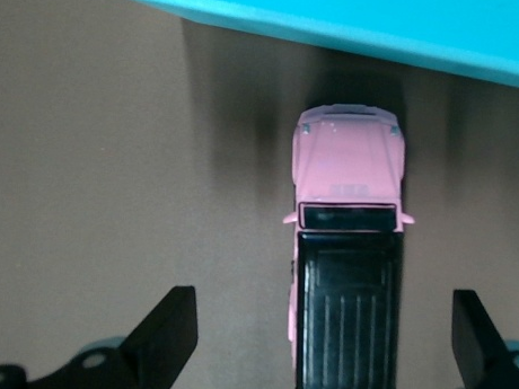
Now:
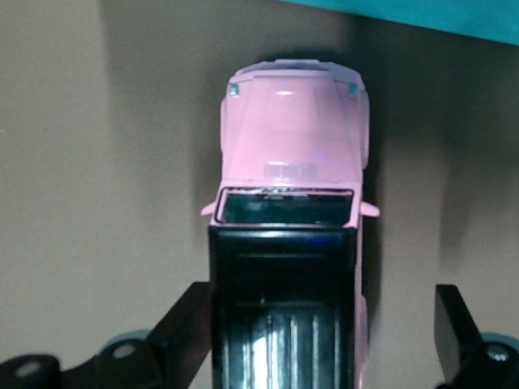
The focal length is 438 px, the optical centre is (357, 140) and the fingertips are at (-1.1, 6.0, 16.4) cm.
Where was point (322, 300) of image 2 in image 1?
[378, 283]
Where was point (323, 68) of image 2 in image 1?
[370, 112]
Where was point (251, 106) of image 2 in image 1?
[319, 142]
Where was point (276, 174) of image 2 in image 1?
[339, 192]
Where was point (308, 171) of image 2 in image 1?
[362, 191]
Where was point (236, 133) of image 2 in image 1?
[307, 161]
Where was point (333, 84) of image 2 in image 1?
[379, 126]
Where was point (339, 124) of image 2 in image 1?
[384, 156]
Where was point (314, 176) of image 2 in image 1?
[366, 194]
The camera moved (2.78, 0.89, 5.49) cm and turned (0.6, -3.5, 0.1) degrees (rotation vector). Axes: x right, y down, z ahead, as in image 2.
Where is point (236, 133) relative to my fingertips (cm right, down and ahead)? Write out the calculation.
Same point in image 1: (307, 161)
Lens distortion: small
Corrected for the turn = (307, 161) rotated by (-0.6, 3.5, -0.1) degrees = (334, 166)
Disparity in x = 334 − 236 = 98 px
Pixels from centre = 334 − 357 = -23 px
Depth = (focal length × move right − pixels from centre × move ahead) / disparity = (438 × 2.78 − (-23) × 5.49) / 98 = (1217.64 − (-126.27)) / 98 = 1343.91 / 98 = 13.7 cm
Right of the camera = (x − centre x) × depth / focal length = (236 − 357) × 13.7 / 438 = -3.8 cm
Down from the camera = (y − centre y) × depth / focal length = (133 − 140) × 13.7 / 438 = -0.2 cm
Offset = (right, down, depth) − fingertips = (-3.8, -0.2, 13.7) − (-1.1, 6.0, 16.4) = (-2.7, -6.2, -2.7) cm
Between the fingers? no
